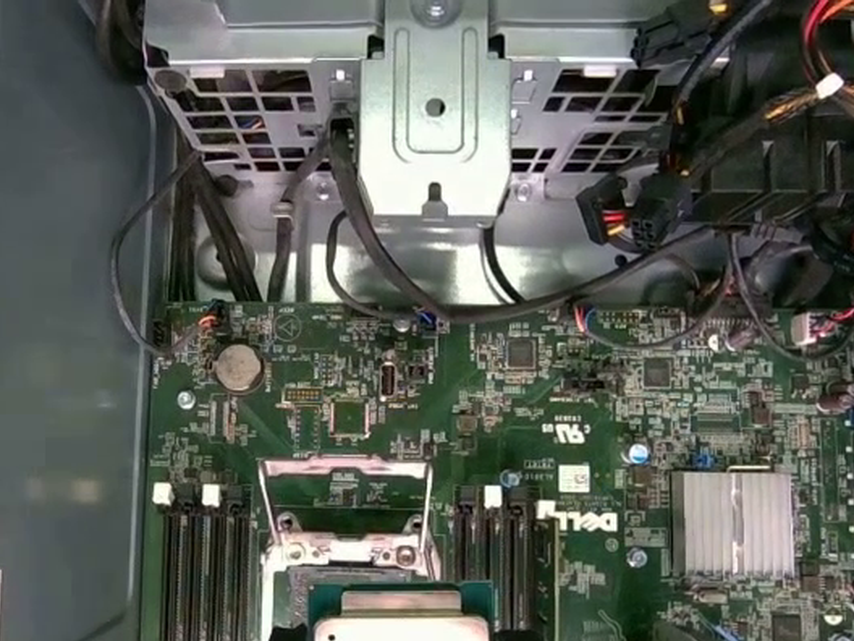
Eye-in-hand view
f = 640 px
**Question:** Does the finned heatsink have to move left or right to be centred horizontally in the picture?
**Answer:** left

**Question:** To reach the metal drive cage, does the finned heatsink need to go left or right, judging by the image?
**Answer:** left

**Question:** To get to the finned heatsink, what vertical direction in the photo does the metal drive cage need to move in?
**Answer:** down

**Question:** To get to the cpu cover at x=343, y=488, what vertical direction in the photo does the metal drive cage need to move in?
**Answer:** down

**Question:** Is the finned heatsink too wide for fingers limited to a 1 inch opening? Answer yes or no.
**Answer:** yes

**Question:** Seen from the wrist camera, is moving the finned heatsink toward the cpu cover at x=343, y=488 a move to the right or to the left?
**Answer:** left

